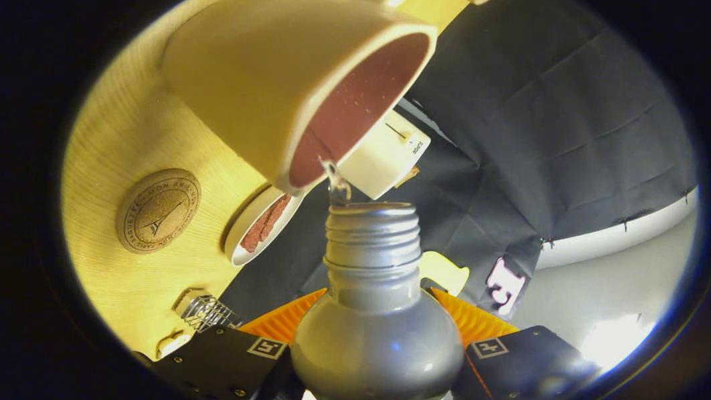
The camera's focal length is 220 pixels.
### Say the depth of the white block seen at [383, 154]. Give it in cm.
That's 37 centimeters.

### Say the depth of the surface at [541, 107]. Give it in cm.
That's 45 centimeters.

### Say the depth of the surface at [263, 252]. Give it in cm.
That's 59 centimeters.

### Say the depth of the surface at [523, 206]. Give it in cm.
That's 88 centimeters.

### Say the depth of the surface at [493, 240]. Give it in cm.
That's 85 centimeters.

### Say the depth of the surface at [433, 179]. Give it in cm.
That's 82 centimeters.

